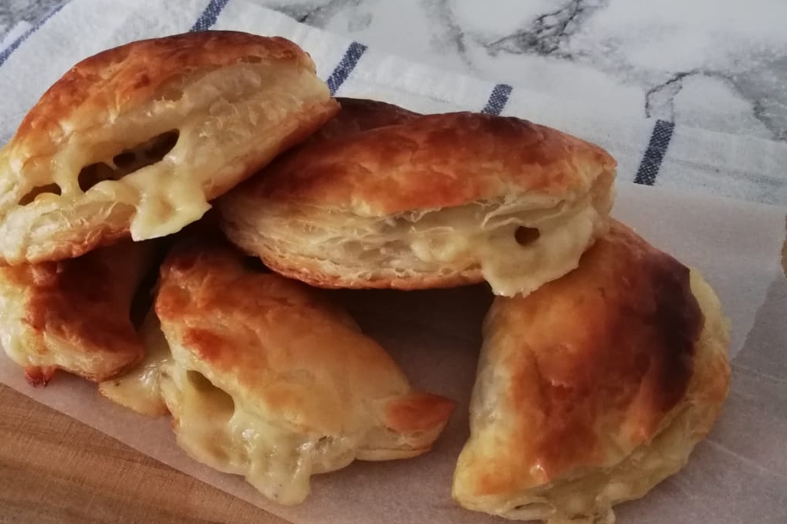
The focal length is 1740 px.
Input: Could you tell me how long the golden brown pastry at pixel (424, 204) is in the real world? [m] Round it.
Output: 0.11 meters.
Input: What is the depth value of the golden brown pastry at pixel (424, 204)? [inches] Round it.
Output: 19 inches.
